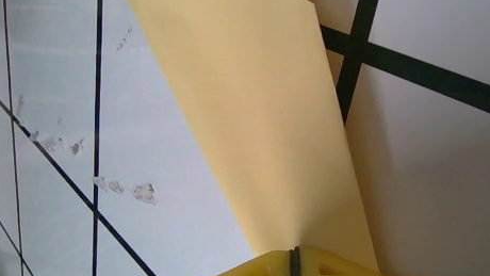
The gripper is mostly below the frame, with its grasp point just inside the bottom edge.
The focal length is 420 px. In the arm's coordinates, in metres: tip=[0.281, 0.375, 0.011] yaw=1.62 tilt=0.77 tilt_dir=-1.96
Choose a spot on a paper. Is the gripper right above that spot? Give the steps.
Paper: at (234, 71)
Where the gripper would land: (307, 267)
Gap right in the picture ≈ -0.016 m
Gap up in the picture ≈ 0.045 m
Picture right, in the arm's axes = (cos(yaw), sin(yaw)) = (cos(1.62), sin(1.62)) = (-0.049, 0.999)
Picture up, in the arm's axes = (-sin(yaw), cos(yaw)) = (-0.999, -0.049)
Move = gap right * picture right + gap up * picture up = -0.016 * (-0.049, 0.999) + 0.045 * (-0.999, -0.049) = (-0.044, -0.018) m
New position = tip + move = (0.281, 0.375) + (-0.044, -0.018) = (0.237, 0.357) m
Length of the move = sqrt((-0.044)^2 + (-0.018)^2) = 0.048 m
Lined up (within 0.02 m)? 0.048 >= 0.02, so no
